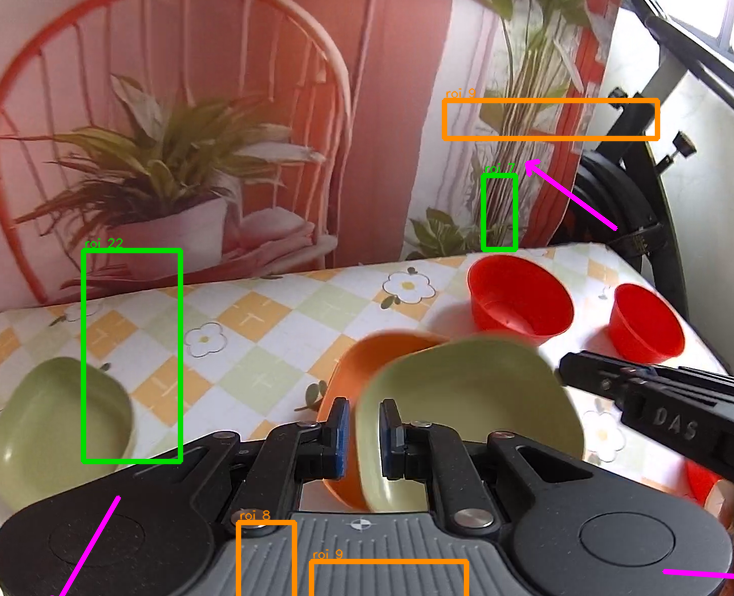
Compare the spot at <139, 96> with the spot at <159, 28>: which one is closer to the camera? the spot at <159, 28>
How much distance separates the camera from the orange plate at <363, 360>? about 31.5 centimeters
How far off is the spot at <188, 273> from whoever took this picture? about 43.2 centimeters
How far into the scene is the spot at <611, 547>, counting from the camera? about 4.3 centimeters
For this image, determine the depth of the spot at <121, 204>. about 33.6 centimeters
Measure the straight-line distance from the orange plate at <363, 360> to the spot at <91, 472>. about 25.6 centimeters
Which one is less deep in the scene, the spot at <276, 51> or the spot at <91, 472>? the spot at <91, 472>
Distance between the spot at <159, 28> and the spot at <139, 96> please about 6.9 centimeters
